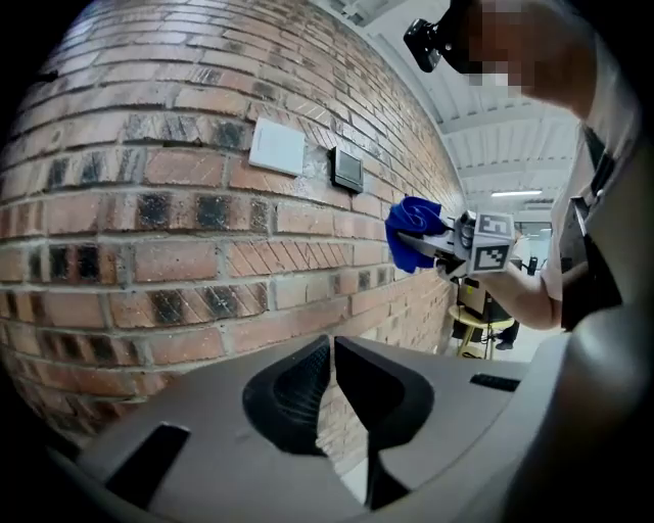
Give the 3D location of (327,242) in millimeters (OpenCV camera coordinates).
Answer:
(-2, -32, 296)

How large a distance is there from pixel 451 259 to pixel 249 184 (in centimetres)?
34.7

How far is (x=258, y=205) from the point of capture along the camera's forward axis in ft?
0.690

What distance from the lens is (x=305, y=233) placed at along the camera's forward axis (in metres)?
0.264

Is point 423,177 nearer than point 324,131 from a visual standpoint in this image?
No

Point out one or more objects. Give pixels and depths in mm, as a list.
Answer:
- panel (346,171): 303 mm

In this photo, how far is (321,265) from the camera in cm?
29.0

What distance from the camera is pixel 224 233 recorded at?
0.184m

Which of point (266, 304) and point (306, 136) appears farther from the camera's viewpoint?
point (306, 136)

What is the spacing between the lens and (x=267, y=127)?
192mm

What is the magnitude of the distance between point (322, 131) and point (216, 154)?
0.719ft

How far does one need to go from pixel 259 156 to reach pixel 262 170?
0.068ft

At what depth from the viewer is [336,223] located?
1.010 ft

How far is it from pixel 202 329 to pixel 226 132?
11.28 inches

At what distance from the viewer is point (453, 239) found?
0.217 metres

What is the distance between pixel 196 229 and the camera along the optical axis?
160 millimetres

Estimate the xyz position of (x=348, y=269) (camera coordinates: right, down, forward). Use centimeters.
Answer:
(4.5, 2.2, 33.7)

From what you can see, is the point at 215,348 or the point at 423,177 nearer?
the point at 215,348
